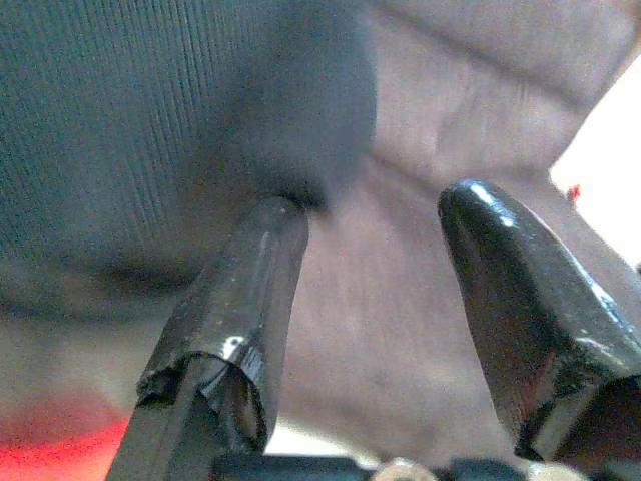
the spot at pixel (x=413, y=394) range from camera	61.7 centimetres.
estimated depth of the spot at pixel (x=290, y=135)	9.8 centimetres.
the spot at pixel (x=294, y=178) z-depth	9.8 centimetres.
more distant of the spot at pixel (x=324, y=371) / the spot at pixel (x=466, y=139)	The spot at pixel (x=466, y=139).
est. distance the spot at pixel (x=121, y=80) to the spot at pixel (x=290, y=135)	3.8 centimetres.
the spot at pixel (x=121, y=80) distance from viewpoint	8.2 centimetres.
